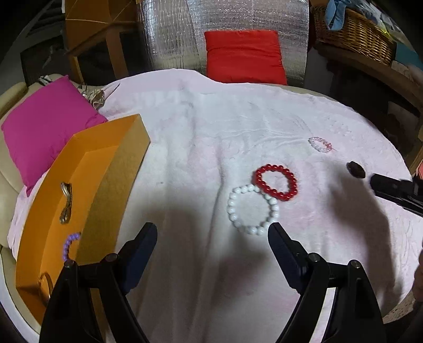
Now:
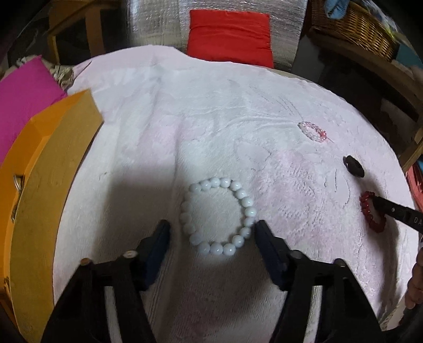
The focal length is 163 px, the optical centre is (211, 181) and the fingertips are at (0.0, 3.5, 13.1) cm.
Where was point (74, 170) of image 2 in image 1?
[132, 179]
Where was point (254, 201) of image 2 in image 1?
[277, 200]
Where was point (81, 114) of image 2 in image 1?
[136, 135]
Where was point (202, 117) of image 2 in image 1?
[234, 139]
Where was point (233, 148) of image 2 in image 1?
[260, 162]
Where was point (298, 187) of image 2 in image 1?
[309, 188]
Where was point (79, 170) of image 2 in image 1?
[136, 180]
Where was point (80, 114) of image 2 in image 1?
[135, 135]
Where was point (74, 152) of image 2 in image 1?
[132, 165]
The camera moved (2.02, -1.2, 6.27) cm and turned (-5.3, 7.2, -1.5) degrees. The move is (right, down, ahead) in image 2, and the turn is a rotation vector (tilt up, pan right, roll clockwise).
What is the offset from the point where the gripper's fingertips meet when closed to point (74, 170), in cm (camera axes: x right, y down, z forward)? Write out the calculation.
In image 1: (132, 179)
Lens distortion: too large to triangulate
Estimated depth ≈ 14.6 cm
Right of the camera ≈ -16.7 cm
Down from the camera ≈ -1.4 cm
From the fingertips = (right, down, depth) − fingertips = (-16.7, -1.4, 14.6) − (0.0, 3.5, 13.1) = (-16.7, -4.9, 1.5) cm
Between the fingers? no
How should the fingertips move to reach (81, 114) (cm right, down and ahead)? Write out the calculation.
In image 1: (136, 135)
Lens distortion: too large to triangulate
Estimated depth ≈ 14.6 cm
Right of the camera ≈ -16.7 cm
Down from the camera ≈ -8.6 cm
From the fingertips = (right, down, depth) − fingertips = (-16.7, -8.6, 14.6) − (0.0, 3.5, 13.1) = (-16.7, -12.1, 1.5) cm
Between the fingers? no
